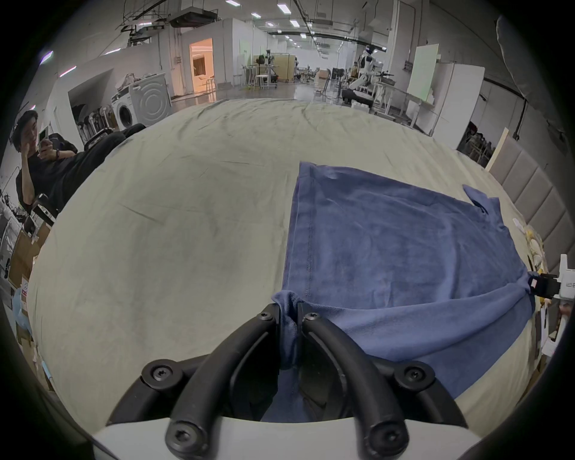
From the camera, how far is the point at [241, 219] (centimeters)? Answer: approximately 18.5 centimeters
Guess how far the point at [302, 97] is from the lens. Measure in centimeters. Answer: approximately 322.0 centimeters
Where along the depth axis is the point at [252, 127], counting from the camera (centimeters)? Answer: approximately 36.6 centimeters
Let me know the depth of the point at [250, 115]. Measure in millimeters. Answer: approximately 438 millimeters
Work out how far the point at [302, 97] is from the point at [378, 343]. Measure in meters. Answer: approximately 4.511 meters
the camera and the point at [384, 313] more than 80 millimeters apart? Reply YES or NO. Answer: YES
